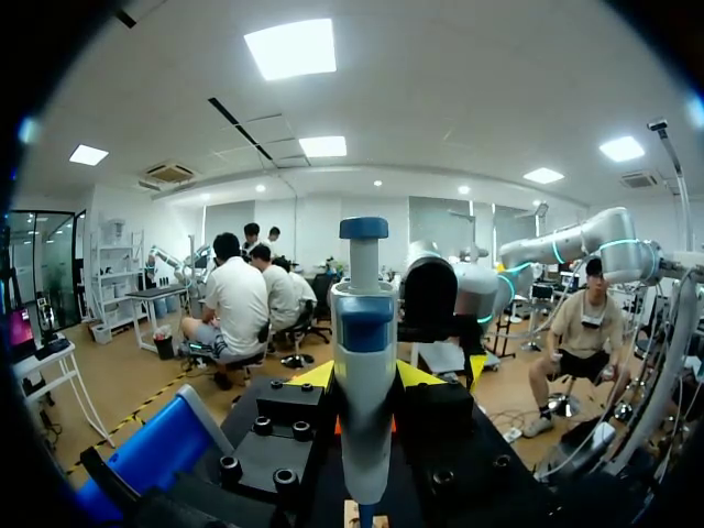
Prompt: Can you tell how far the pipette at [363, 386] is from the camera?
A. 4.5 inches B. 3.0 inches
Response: B. 3.0 inches

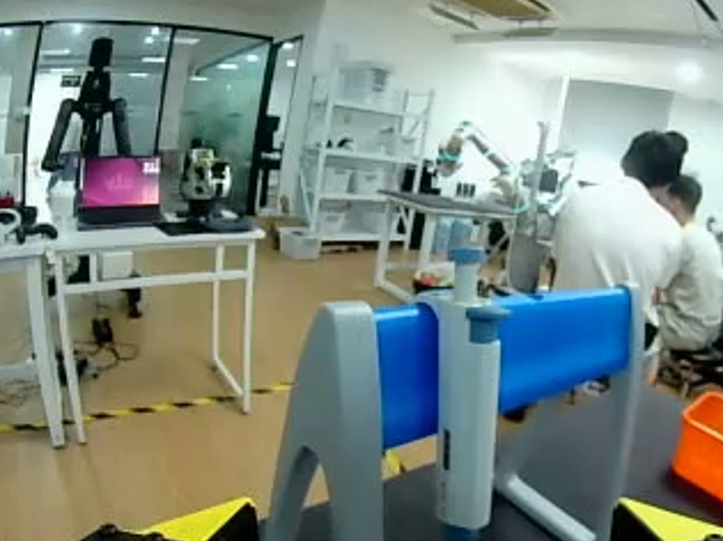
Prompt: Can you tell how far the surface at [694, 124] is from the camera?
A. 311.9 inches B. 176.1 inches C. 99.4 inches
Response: B. 176.1 inches

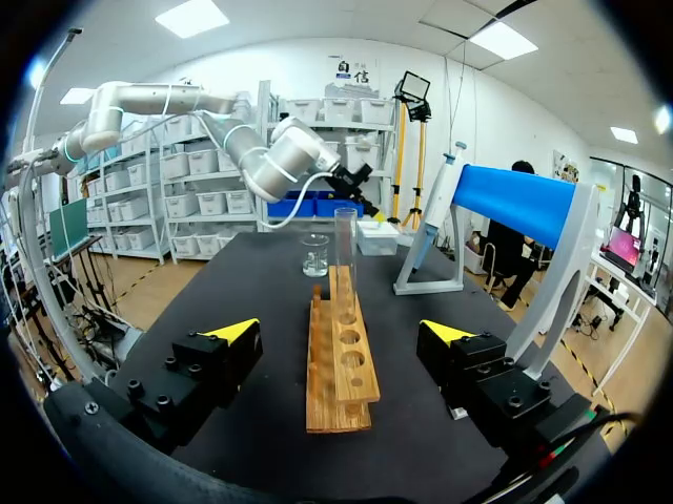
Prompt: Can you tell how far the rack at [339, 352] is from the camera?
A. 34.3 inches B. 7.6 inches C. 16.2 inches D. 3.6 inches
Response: B. 7.6 inches

